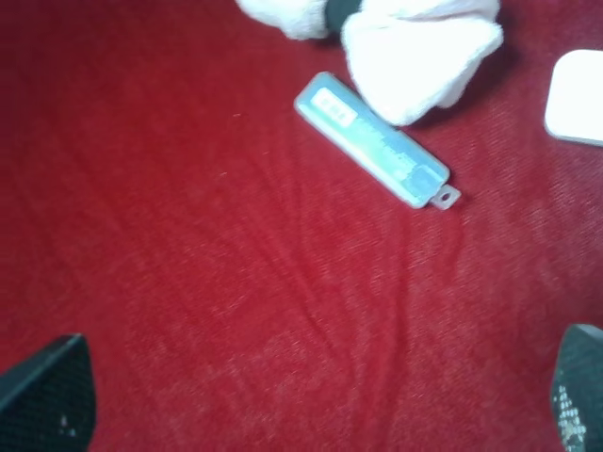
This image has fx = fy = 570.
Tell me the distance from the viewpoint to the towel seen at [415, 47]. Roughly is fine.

Around 37 cm.

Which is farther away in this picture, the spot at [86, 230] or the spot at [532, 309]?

The spot at [86, 230].

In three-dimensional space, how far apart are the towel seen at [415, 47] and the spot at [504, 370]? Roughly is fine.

Around 23 cm.

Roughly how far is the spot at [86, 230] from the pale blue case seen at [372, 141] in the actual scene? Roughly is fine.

Around 24 cm.

